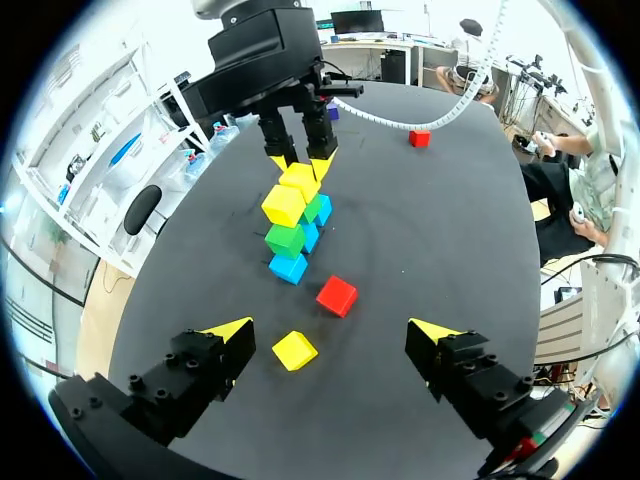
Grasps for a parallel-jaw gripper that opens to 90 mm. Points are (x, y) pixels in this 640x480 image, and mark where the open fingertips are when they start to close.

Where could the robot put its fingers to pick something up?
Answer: [[319, 287], [359, 312]]

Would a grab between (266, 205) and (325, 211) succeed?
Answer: Yes

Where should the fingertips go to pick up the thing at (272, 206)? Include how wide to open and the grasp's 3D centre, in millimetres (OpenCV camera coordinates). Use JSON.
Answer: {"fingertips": [[264, 177], [326, 191]], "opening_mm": 87, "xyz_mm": [-42, -68, 227]}

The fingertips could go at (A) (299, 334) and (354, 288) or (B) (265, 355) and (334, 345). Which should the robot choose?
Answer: B

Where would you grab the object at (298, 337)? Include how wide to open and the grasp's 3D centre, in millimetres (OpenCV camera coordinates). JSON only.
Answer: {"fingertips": [[280, 366], [317, 336]], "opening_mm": 54, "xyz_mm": [-33, 114, 202]}

